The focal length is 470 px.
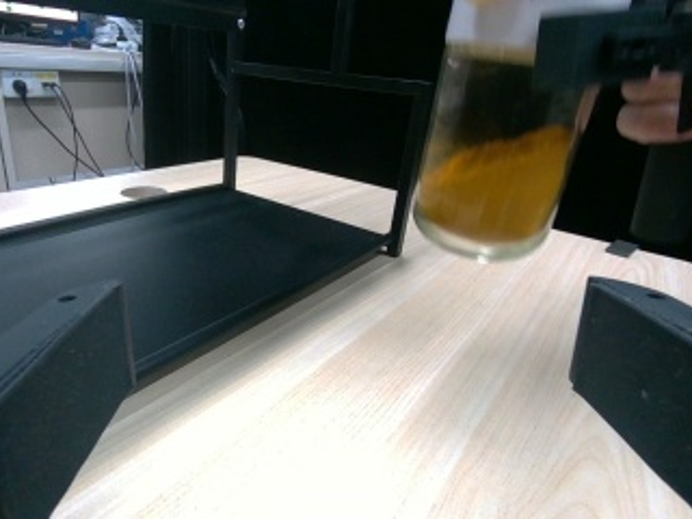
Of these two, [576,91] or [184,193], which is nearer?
[576,91]

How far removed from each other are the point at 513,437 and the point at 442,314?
109mm

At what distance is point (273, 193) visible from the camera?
1.746 ft

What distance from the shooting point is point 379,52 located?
114.4 centimetres

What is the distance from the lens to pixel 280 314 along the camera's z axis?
0.285 metres

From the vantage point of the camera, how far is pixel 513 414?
0.734 feet

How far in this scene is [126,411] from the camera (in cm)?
19.2

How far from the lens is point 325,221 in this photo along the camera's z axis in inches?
16.61

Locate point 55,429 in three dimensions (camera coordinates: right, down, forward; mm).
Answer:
(-41, 24, 63)

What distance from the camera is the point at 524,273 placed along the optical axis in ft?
1.271

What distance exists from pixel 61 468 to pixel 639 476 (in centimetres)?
21.4

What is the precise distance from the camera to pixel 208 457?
0.576 feet

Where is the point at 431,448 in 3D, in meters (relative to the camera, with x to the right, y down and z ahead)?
(0.035, 0.078, 0.196)

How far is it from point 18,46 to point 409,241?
164.4 centimetres

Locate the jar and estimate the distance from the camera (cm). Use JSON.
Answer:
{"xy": [498, 163], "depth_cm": 17.3}

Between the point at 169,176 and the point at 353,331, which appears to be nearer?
the point at 353,331

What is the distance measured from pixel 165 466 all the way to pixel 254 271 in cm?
16.1

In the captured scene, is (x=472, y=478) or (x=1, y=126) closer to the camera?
(x=472, y=478)
